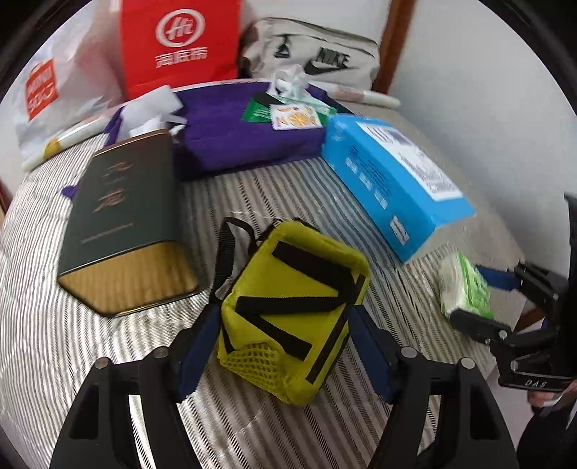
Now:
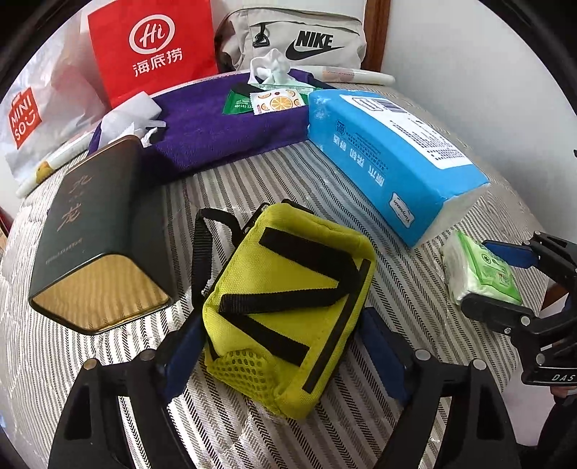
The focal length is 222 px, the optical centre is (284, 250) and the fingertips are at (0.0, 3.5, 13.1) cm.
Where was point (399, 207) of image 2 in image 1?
[397, 228]
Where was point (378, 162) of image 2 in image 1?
[384, 188]
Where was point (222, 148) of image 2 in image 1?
[244, 155]
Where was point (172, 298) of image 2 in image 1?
[199, 288]
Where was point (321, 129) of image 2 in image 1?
[336, 151]
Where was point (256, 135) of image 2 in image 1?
[276, 148]
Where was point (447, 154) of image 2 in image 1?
[442, 187]
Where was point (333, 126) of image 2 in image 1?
[347, 150]
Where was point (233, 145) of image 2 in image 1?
[255, 154]
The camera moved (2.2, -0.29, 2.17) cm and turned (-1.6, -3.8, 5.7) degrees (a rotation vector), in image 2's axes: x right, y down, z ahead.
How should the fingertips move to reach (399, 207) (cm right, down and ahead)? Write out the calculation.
In image 1: (397, 228)
Lens distortion: too large to triangulate
Depth ≈ 13.2 cm
Right of the camera ≈ 7.6 cm
Down from the camera ≈ -2.9 cm
From the fingertips = (right, down, depth) - fingertips = (7.6, -2.9, 13.2) - (0.0, 3.5, 13.1) = (7.6, -6.4, 0.1) cm
Would closing now pinch that exact spot? no
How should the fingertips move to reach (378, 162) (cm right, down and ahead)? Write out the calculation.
In image 1: (384, 188)
Lens distortion: significant, but it mostly cancels in the depth
Corrected for the turn = (384, 188) rotated by (1.6, 3.8, -5.7) degrees = (396, 168)
Parallax in x = 396 - 378 = 18 px
Pixels from centre = 396 - 284 = 112 px
Depth = (focal length * move right - pixels from centre * move ahead) / parallax = (222 * 2.2 - 112 * 2.17) / 18 = (488.4 - 243.04) / 18 = 245.36 / 18 = 13.6 cm
Right of the camera ≈ 6.5 cm
Down from the camera ≈ -6.1 cm
From the fingertips = (right, down, depth) - fingertips = (6.5, -6.1, 13.6) - (0.0, 3.5, 13.1) = (6.5, -9.6, 0.5) cm
Would closing now pinch that exact spot? no
